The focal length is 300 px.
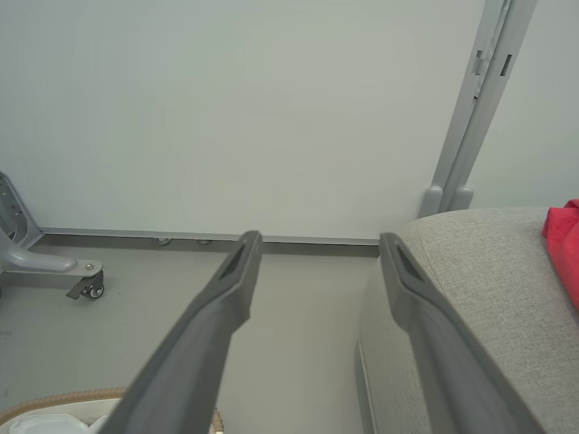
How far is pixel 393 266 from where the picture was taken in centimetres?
9.0

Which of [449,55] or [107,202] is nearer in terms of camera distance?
[449,55]

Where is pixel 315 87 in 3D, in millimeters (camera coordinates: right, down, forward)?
(47, -234, 529)

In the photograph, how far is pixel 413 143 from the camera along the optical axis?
22.70 inches

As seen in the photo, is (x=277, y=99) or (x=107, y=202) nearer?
(x=277, y=99)

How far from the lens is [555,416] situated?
0.175 m

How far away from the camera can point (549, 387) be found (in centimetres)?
18.7

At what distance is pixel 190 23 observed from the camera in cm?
48.4

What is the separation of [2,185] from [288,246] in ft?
2.222

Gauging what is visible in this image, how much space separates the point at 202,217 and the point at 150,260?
20.0 cm

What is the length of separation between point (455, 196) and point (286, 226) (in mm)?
392

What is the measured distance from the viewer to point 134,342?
597mm

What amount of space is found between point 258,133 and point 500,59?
0.454m

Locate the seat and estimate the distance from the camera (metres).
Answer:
(485, 289), 0.261 metres

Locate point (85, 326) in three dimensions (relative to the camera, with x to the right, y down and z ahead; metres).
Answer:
(-0.419, 0.226, 0.626)

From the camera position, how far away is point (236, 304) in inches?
3.33

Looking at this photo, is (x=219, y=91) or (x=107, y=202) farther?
(x=107, y=202)

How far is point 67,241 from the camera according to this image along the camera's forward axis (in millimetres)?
836
